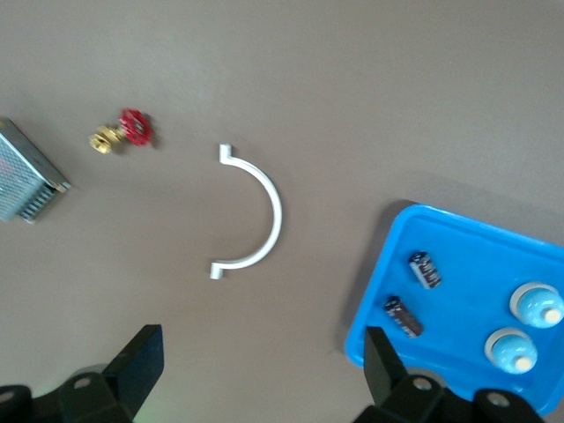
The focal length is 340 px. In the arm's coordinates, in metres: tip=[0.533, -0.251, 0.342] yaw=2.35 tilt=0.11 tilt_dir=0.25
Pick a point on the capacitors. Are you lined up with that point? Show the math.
Capacitors: at (402, 317)
Spot straight below the gripper: (291, 213)
Gap right in the image ≈ 0.160 m
Gap up in the image ≈ -0.150 m
Image right, in the arm's axes = (cos(yaw), sin(yaw)) = (cos(2.35), sin(2.35)) = (-0.703, 0.711)
Image up, in the arm's axes = (-sin(yaw), cos(yaw)) = (-0.711, -0.703)
Move = gap right · image right + gap up · image up = 0.160 · (-0.703, 0.711) + (-0.150) · (-0.711, -0.703) = (-0.006, 0.219) m
Target = tip + move = (0.533, -0.251) + (-0.006, 0.219) = (0.527, -0.032) m
Distance to move = √((-0.006)² + 0.219²) = 0.219 m
Lined up (within 0.02 m)? 0.219 ≥ 0.02, so no
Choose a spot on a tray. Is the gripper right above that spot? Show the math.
Tray: at (466, 290)
Spot straight below the gripper: (291, 213)
Gap right in the image ≈ 0.261 m
Gap up in the image ≈ -0.119 m
Image right, in the arm's axes = (cos(yaw), sin(yaw)) = (cos(2.35), sin(2.35)) = (-0.703, 0.711)
Image up, in the arm's axes = (-sin(yaw), cos(yaw)) = (-0.711, -0.703)
Move = gap right · image right + gap up · image up = 0.261 · (-0.703, 0.711) + (-0.119) · (-0.711, -0.703) = (-0.099, 0.269) m
Target = tip + move = (0.533, -0.251) + (-0.099, 0.269) = (0.434, 0.018) m
Distance to move = √((-0.099)² + 0.269²) = 0.287 m
Lined up (within 0.02 m)? 0.287 ≥ 0.02, so no
